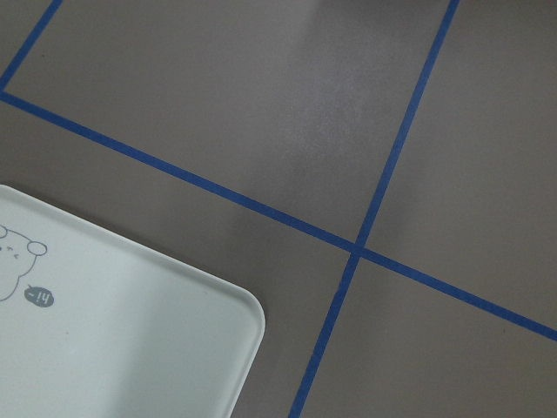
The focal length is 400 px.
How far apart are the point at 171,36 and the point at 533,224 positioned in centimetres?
43.6

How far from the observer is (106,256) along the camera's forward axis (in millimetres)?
382

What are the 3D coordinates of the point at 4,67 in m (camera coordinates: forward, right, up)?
(0.417, -0.286, 0.146)

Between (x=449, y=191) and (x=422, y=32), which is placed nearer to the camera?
(x=449, y=191)

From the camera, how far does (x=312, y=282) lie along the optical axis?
393mm

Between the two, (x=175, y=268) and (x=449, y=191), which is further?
(x=449, y=191)

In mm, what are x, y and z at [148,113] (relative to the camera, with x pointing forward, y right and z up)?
(417, -135, 98)

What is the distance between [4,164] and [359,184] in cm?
35.7

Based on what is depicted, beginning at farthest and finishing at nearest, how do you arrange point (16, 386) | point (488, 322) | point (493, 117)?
point (493, 117)
point (488, 322)
point (16, 386)

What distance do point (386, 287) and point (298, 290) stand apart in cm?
8.8

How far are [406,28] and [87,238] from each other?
0.41 meters

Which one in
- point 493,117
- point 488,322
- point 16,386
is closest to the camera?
point 16,386

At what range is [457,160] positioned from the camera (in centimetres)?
42.9

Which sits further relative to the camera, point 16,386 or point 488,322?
point 488,322

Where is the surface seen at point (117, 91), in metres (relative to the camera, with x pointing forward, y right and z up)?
(0.420, -0.168, 0.121)

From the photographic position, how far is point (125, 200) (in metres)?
0.40

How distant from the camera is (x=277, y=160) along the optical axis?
41.6cm

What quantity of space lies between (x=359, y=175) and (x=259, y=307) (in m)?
0.17

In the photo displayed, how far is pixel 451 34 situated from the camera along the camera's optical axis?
460 mm

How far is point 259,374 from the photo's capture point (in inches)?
14.66

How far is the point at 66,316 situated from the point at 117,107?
0.694 feet

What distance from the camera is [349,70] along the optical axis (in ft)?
1.45

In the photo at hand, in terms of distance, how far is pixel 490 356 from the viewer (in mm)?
389
